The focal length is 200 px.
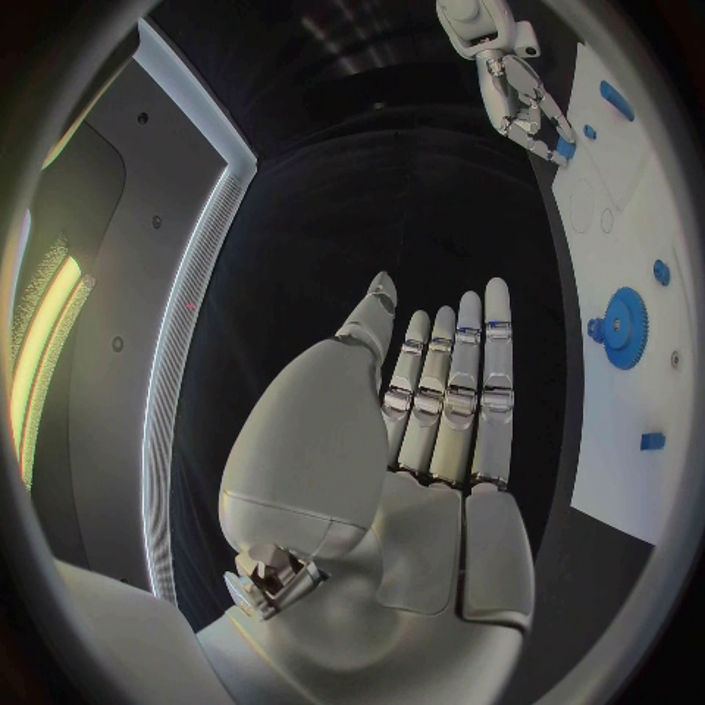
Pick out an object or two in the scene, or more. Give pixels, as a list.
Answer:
- gear [620,319]

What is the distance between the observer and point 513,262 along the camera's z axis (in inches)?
13.49

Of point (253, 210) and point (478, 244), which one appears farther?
point (253, 210)

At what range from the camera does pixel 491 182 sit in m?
0.467

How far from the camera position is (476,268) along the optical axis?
38.0 cm

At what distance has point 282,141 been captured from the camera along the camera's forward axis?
936 millimetres

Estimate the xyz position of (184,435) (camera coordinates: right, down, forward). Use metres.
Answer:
(-0.902, 0.350, 0.807)

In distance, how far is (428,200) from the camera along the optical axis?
0.470m

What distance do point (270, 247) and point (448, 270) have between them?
691 mm

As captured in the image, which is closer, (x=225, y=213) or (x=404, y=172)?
(x=404, y=172)

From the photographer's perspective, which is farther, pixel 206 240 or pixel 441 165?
pixel 206 240

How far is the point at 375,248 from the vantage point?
1.676 ft

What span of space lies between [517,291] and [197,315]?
4.890 ft

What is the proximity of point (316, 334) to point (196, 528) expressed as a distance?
913 millimetres

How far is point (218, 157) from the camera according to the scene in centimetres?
100.1

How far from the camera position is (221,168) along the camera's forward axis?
103.9cm

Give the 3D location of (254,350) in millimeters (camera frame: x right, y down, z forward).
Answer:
(-345, -8, 650)

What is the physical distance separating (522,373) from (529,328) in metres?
0.079
